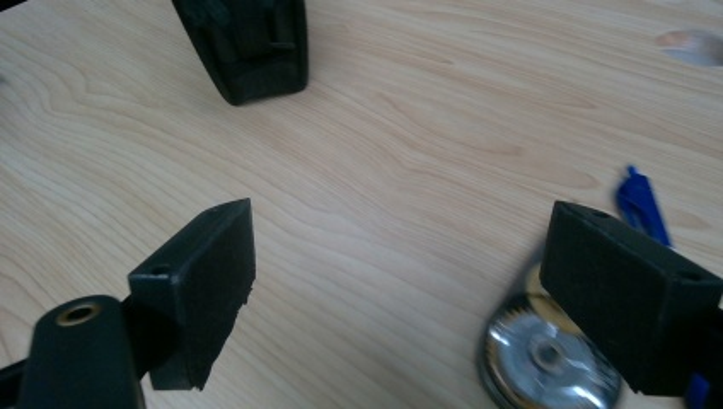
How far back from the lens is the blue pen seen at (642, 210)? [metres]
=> 0.174
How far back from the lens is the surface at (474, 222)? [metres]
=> 0.186
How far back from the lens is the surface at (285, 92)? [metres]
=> 0.254
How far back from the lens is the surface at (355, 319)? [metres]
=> 0.160
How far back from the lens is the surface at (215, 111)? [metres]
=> 0.250
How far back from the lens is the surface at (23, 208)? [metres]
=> 0.208
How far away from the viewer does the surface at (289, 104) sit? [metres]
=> 0.250
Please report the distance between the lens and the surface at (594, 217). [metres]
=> 0.083
